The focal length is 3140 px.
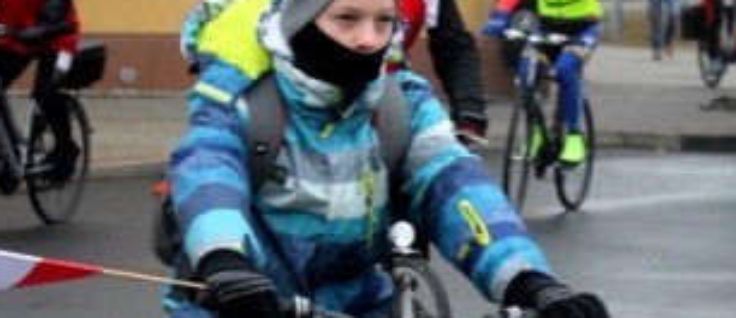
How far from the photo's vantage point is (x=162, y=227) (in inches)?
243

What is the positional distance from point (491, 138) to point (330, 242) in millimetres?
17523

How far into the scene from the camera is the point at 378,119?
19.0ft

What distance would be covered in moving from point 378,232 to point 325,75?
1.09 feet

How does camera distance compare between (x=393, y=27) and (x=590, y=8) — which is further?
(x=590, y=8)

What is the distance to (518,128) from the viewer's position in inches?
682

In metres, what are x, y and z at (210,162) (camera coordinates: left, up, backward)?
(0.27, -0.01, -5.53)

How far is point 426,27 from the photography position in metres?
12.3

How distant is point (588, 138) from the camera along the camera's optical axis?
57.9 feet

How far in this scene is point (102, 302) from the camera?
1349 centimetres

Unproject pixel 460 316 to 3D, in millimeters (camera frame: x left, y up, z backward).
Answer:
(-393, -670, -13373)

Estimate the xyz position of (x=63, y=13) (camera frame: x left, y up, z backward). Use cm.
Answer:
(157, 75, -1639)

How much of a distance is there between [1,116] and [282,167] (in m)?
10.8

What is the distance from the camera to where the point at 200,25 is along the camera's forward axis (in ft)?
20.6

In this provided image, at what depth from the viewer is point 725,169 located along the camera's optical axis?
70.0 feet

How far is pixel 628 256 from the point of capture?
1558 centimetres

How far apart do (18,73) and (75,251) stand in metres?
1.56

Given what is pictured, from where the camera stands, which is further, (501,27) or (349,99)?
(501,27)

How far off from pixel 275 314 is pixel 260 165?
632 millimetres

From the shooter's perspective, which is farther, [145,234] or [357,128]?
[145,234]

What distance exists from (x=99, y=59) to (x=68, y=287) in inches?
97.5
